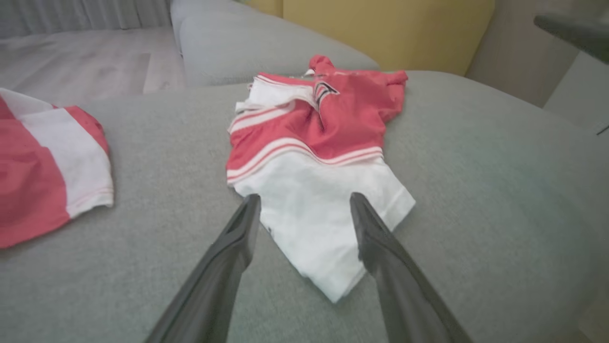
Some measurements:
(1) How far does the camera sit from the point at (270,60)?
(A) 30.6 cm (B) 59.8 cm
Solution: (B)
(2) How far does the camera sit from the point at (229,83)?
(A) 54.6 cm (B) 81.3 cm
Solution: (A)
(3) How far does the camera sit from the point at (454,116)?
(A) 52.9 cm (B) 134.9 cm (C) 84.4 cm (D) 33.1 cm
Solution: (D)
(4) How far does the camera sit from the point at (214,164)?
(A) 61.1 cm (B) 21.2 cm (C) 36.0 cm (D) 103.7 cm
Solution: (B)
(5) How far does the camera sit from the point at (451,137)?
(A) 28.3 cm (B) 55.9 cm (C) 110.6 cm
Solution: (A)
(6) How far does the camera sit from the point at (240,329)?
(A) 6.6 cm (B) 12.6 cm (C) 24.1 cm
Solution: (B)
